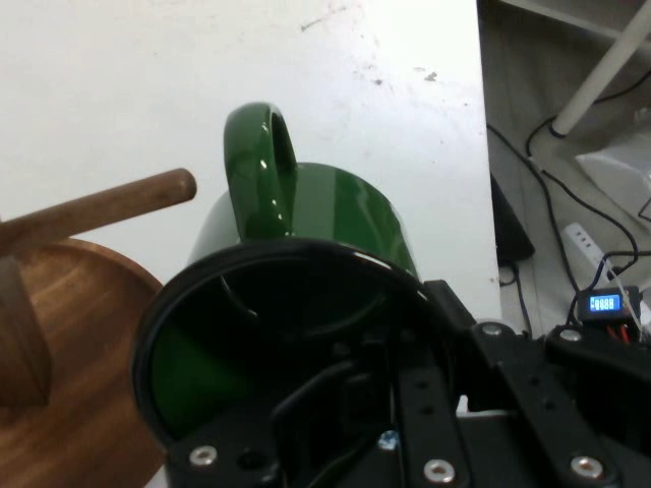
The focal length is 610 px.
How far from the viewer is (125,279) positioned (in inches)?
12.19

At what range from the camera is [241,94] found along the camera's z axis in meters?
0.416

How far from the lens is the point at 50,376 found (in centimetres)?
28.0

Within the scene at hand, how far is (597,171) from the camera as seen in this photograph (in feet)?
3.916

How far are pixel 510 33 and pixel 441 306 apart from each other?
1.382 m

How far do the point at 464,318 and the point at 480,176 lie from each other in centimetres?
29.5

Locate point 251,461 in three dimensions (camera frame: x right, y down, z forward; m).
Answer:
(-0.013, 0.040, 0.112)

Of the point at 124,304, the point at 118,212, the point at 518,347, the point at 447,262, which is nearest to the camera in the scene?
the point at 518,347

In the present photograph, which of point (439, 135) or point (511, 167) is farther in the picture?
point (511, 167)

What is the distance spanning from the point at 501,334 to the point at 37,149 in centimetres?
29.9

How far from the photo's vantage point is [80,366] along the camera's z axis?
28.6cm

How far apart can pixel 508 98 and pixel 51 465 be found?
1203mm

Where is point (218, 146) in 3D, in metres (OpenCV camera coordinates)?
(-0.068, -0.061, 0.389)

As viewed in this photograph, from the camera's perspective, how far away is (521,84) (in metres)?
1.320

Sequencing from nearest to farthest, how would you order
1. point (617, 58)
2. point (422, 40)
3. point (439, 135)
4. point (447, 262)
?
1. point (447, 262)
2. point (439, 135)
3. point (422, 40)
4. point (617, 58)

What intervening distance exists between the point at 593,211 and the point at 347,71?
2.902 ft

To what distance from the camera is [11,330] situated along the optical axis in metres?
0.214

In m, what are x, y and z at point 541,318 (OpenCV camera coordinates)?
(0.362, 0.127, 1.040)

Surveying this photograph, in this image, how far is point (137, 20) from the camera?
0.423m

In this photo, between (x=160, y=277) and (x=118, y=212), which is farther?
(x=160, y=277)

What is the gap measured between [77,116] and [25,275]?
0.380 feet

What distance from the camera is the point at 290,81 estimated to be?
43.5cm

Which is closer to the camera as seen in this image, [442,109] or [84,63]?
[84,63]
